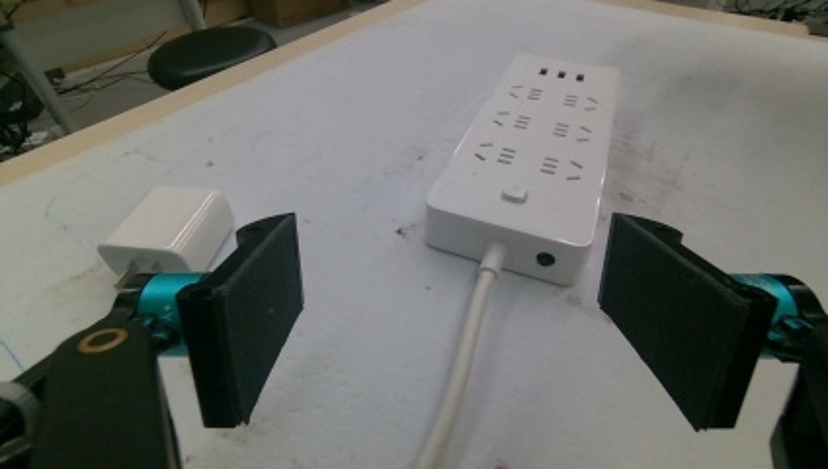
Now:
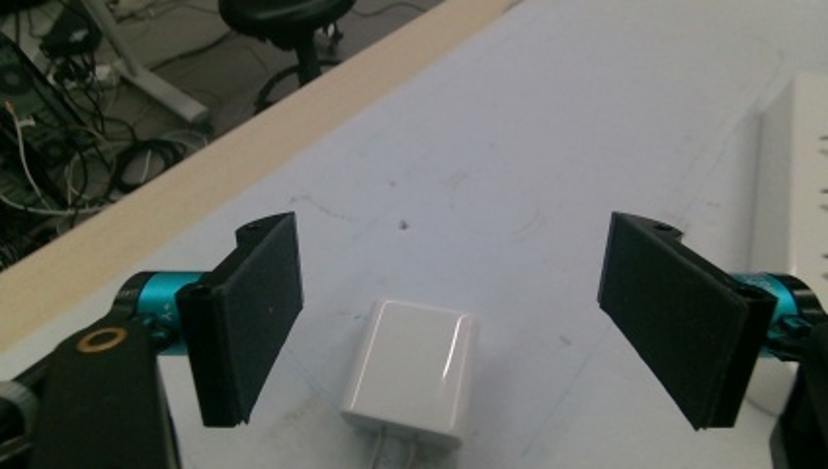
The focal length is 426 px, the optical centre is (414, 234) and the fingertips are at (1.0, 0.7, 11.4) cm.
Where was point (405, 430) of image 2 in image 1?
[147, 260]
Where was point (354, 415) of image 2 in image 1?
[107, 247]
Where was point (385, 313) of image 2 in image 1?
[154, 194]
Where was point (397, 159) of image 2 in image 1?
[220, 126]
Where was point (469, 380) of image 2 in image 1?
[205, 230]
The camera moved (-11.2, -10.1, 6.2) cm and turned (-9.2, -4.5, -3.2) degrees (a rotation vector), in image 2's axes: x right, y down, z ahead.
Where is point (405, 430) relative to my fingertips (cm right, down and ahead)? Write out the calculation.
Match in image 1: (147, 260)
Lens distortion: small
With the camera's turn undone = (147, 260) rotated by (9.2, 4.5, 3.2) degrees = (191, 178)
Shift in y = 178 - 430 = -252 px
Pixels from centre = 178 - 234 = -56 px
Depth = (focal length * move down - pixels from centre * move ahead) / shift = (426 * (-10.1) - (-56) * 6.2) / (-252) = (-4302.6 - (-347.2)) / (-252) = -3955.4 / (-252) = 15.7 cm
Right of the camera = (x - centre x) * depth / focal length = (405 - 414) * 15.7 / 426 = -0.3 cm
Down from the camera = (y - centre y) * depth / focal length = (430 - 234) * 15.7 / 426 = 7.2 cm
From the fingertips = (right, down, depth) - fingertips = (-0.3, 7.2, 15.7) - (1.0, 0.7, 11.4) = (-1.3, 6.5, 4.3) cm
Is that point where the fingertips would close? no
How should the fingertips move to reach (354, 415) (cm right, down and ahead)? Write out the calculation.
Match in image 1: (107, 247)
Lens distortion: small
With the camera's turn undone = (107, 247) rotated by (9.2, 4.5, 3.2) degrees = (154, 164)
Shift in y = 164 - 415 = -251 px
Pixels from centre = 164 - 234 = -70 px
Depth = (focal length * move down - pixels from centre * move ahead) / shift = (426 * (-10.1) - (-70) * 6.2) / (-251) = (-4302.6 - (-434)) / (-251) = -3868.6 / (-251) = 15.4 cm
Right of the camera = (x - centre x) * depth / focal length = (354 - 414) * 15.4 / 426 = -2.2 cm
Down from the camera = (y - centre y) * depth / focal length = (415 - 234) * 15.4 / 426 = 6.5 cm
From the fingertips = (right, down, depth) - fingertips = (-2.2, 6.5, 15.4) - (1.0, 0.7, 11.4) = (-3.2, 5.8, 4.0) cm
Is that point where the fingertips would close? no
